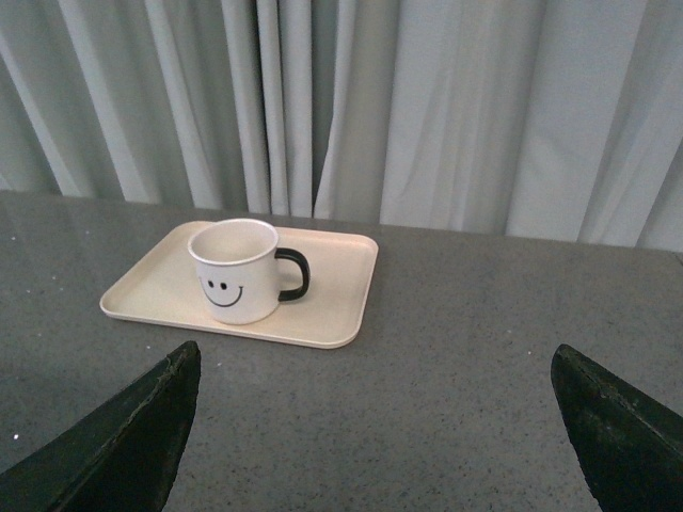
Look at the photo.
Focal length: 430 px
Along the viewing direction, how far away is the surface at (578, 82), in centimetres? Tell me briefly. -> Along the camera's viewing axis, the surface at (578, 82) is 49.2 centimetres out.
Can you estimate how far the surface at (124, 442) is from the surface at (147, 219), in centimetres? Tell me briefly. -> The distance separating the surface at (147, 219) and the surface at (124, 442) is roughly 70.2 centimetres.
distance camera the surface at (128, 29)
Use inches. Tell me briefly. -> The surface at (128, 29) is at a depth of 24.2 inches.
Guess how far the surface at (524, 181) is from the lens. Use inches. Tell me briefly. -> From the viewpoint of this photo, the surface at (524, 181) is 23.2 inches away.
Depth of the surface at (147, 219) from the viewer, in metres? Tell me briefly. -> The estimated depth of the surface at (147, 219) from the camera is 0.703 metres.
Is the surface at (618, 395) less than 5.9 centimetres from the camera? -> no
